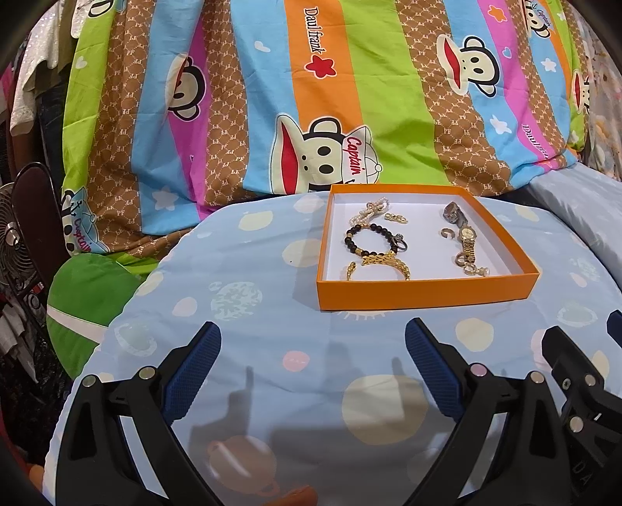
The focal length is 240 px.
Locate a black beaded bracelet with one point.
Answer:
[364,236]

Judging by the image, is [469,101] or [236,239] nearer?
[236,239]

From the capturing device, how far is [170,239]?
18.39 inches

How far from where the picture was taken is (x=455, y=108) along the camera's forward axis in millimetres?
384

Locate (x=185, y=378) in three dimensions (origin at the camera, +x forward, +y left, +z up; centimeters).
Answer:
(6.7, 4.4, -4.4)

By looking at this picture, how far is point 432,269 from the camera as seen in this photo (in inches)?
8.43

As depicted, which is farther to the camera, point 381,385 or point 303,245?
point 303,245

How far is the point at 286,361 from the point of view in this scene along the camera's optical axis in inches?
6.23

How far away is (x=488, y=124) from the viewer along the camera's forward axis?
0.377 metres

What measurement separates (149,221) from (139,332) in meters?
0.353

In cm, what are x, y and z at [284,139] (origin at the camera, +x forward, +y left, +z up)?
(42.7, 5.1, 22.1)

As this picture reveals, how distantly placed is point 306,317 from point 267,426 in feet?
0.304

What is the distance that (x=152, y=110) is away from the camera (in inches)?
13.53

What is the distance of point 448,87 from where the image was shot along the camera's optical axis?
1.265 ft

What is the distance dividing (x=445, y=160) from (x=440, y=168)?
0.022 metres

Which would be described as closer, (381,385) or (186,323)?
(381,385)

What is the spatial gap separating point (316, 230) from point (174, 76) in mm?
478

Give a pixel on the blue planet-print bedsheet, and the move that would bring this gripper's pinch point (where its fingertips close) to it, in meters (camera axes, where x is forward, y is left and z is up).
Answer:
(272, 374), offset (0.020, 0.026, -0.050)

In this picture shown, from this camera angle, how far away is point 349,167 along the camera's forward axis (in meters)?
0.424
